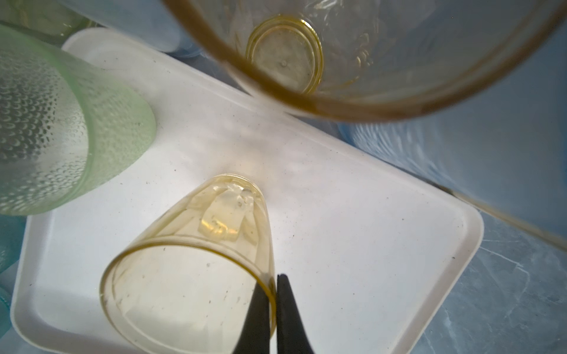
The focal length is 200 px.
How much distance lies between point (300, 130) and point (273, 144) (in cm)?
2.6

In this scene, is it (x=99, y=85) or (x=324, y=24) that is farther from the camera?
(x=324, y=24)

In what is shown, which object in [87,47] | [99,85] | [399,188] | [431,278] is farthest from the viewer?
[431,278]

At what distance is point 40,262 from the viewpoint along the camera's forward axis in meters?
0.175

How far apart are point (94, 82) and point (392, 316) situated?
313 millimetres

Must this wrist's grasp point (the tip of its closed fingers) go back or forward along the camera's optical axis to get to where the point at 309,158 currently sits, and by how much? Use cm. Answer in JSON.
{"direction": "forward", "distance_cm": 8.0}

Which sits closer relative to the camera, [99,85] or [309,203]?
[99,85]

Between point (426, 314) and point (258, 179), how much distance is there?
8.99 inches

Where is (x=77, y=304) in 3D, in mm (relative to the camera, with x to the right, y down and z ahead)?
(-189, 119, 188)

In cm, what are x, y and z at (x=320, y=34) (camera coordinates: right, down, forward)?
(3.4, -10.1, 15.7)

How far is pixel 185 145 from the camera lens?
0.163 meters

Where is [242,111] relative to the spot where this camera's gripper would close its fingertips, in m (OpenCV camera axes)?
(-0.027, -0.095, 0.067)

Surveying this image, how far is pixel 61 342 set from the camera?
0.189m

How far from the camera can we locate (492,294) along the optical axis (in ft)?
0.755

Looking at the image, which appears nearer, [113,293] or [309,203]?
[113,293]

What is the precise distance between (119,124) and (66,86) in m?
0.023

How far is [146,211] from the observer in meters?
0.173

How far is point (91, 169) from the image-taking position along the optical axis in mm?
88

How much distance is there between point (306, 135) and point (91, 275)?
0.228m

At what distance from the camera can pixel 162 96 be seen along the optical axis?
0.505ft

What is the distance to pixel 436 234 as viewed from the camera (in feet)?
0.664

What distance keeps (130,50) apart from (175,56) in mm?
30

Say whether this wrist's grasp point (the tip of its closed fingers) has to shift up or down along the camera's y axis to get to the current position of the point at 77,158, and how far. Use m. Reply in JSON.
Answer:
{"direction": "up", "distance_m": 0.055}

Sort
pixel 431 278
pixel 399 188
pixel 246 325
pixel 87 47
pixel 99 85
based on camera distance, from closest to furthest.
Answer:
pixel 246 325
pixel 99 85
pixel 87 47
pixel 399 188
pixel 431 278

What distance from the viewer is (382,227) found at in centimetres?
19.5

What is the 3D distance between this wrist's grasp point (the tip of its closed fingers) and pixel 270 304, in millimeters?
19

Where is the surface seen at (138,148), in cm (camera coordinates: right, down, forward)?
(-9.0, -1.4, 12.9)
